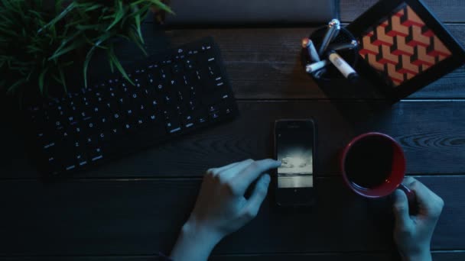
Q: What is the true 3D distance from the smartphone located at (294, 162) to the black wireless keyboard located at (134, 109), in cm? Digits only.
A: 24.0
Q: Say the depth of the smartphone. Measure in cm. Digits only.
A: 81.9
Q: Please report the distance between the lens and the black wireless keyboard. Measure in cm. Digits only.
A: 80.7
